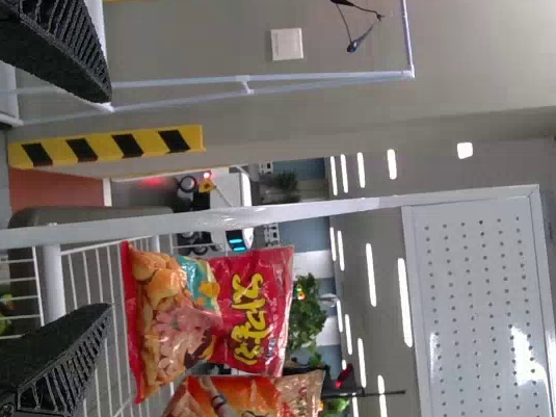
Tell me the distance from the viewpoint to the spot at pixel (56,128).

1.64 m

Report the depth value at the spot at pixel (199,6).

1.61 m

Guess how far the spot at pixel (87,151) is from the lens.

1.63 m

